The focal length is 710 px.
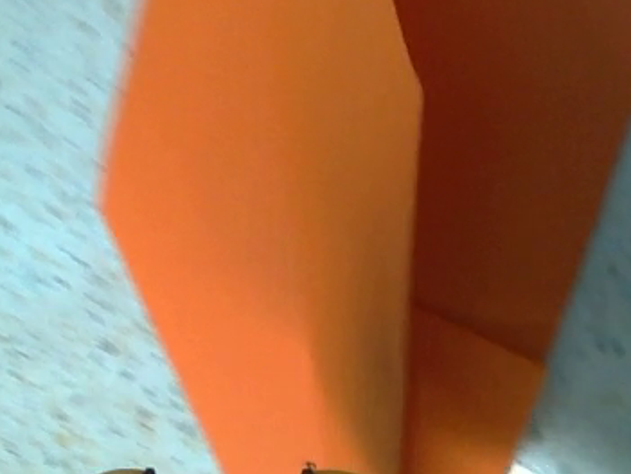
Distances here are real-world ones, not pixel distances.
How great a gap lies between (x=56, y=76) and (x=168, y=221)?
48 millimetres

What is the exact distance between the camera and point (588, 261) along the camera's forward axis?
4.36 inches

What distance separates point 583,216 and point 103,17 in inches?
4.23

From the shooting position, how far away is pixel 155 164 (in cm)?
15.1

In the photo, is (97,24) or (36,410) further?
(36,410)

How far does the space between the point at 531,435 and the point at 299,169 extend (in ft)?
0.20

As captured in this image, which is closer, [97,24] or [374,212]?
[374,212]

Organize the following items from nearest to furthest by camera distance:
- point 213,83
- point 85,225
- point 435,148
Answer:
point 435,148 → point 213,83 → point 85,225

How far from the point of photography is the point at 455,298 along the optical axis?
0.396ft

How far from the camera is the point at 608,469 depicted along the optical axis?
112mm

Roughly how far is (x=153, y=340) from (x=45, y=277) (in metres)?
0.04

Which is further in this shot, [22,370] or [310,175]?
[22,370]

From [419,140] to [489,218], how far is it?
0.057 ft

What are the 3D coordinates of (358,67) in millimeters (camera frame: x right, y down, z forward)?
(7, -30, 126)

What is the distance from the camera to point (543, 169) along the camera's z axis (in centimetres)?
11.2

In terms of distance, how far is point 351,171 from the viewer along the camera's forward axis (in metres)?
0.13

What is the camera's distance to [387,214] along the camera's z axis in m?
0.12

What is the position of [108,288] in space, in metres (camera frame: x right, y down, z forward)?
(-0.048, 0.012, 0.160)

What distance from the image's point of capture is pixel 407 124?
0.12 meters

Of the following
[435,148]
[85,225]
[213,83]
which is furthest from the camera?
[85,225]

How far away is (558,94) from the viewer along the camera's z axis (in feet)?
0.36

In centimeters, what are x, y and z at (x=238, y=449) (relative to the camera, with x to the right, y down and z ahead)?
(-1.6, 4.5, 14.6)

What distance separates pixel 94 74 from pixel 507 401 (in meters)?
0.11
